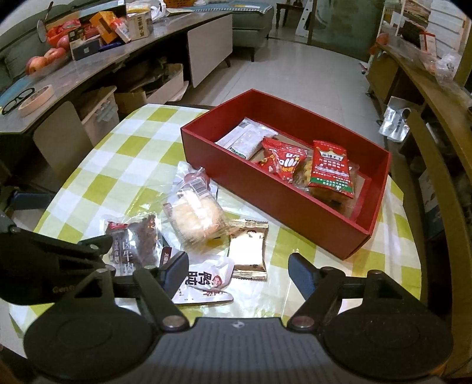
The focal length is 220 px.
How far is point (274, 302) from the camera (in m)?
0.235
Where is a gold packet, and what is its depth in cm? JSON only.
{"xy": [248, 235], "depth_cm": 27.4}
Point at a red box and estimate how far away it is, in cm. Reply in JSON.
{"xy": [303, 214], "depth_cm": 24.9}
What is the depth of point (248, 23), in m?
1.022
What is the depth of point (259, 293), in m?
0.241
